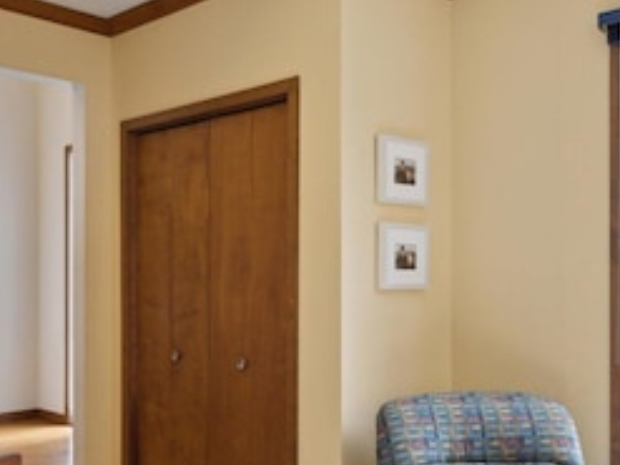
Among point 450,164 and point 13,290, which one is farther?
point 13,290

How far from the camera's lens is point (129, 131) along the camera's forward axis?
3.93 meters

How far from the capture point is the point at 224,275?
11.1 feet

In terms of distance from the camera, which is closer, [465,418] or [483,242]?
[465,418]

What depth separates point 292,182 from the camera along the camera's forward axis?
10.0 ft

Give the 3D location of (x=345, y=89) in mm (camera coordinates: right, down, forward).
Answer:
(142, -533, 2889)

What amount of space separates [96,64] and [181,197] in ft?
3.02

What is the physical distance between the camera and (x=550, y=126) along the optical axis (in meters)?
3.02

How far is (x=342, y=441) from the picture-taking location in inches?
110

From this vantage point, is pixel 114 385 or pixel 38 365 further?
pixel 38 365

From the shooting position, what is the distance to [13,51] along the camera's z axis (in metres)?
3.72

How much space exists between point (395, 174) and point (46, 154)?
13.6 feet

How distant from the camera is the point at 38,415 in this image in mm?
6194

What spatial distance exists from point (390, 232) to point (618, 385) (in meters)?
1.07

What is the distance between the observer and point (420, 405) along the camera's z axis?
8.77 ft

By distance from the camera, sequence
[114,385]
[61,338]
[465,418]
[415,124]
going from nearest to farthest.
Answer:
[465,418]
[415,124]
[114,385]
[61,338]

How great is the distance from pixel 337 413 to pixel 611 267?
3.90 ft

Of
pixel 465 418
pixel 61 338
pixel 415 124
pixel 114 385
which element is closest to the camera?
pixel 465 418

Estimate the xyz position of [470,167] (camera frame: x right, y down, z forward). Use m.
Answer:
(0.72, -0.28, 3.28)

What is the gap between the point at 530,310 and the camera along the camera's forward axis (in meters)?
3.03

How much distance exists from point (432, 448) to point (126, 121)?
2323 mm

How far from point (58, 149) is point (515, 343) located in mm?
4413

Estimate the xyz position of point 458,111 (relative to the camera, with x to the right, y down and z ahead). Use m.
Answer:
(0.67, -0.53, 3.35)
